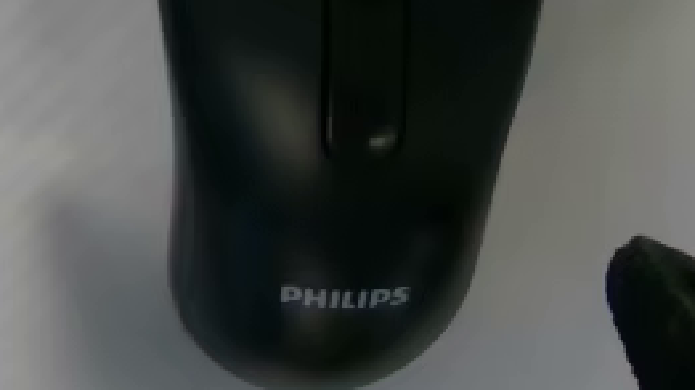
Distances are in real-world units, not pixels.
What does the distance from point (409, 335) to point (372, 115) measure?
0.040 metres

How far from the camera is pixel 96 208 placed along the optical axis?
0.522ft

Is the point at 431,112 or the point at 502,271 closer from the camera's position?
the point at 431,112

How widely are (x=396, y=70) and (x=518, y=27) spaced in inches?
0.76

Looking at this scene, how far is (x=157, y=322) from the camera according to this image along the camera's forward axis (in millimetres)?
170

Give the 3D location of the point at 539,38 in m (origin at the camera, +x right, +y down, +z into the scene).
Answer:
(0.033, -0.027, 0.164)

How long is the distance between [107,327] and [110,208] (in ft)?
0.085

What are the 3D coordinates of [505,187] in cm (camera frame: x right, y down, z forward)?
(3.0, -0.1, 17.3)

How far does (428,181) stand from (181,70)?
0.133ft

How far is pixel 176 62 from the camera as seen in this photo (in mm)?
129

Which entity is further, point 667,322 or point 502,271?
point 502,271

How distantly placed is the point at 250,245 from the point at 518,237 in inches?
2.56

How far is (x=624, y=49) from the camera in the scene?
0.549 ft

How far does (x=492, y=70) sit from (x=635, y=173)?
0.060 meters

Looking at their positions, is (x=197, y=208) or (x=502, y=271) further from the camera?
(x=502, y=271)

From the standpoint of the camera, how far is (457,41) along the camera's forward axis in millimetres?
127

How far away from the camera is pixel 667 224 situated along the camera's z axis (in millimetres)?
182

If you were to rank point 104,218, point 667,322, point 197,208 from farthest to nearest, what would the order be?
point 104,218 > point 197,208 > point 667,322

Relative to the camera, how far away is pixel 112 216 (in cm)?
16.0

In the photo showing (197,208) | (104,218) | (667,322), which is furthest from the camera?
(104,218)

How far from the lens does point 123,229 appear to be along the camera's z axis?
0.530 feet

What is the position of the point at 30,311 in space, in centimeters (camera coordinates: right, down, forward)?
(-6.3, 2.3, 16.4)

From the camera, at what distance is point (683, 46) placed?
0.169 m
